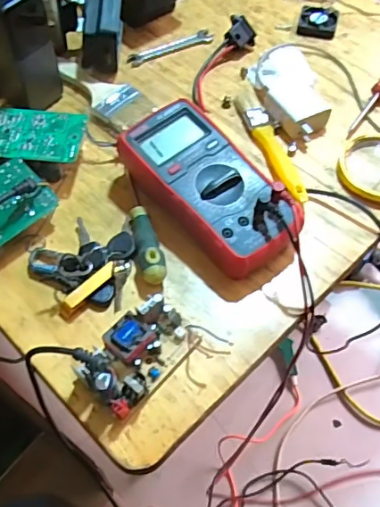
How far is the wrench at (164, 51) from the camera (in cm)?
64.7
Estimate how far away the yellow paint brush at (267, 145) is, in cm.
54.5
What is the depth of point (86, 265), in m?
0.445
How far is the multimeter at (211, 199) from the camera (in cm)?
47.6
